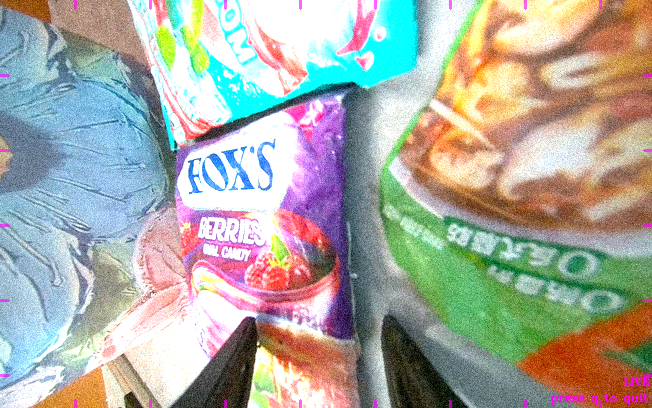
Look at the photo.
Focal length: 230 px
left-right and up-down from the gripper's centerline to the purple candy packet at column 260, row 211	left by 2.3 cm, then up by 3.9 cm
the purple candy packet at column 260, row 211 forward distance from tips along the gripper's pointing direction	2.3 cm
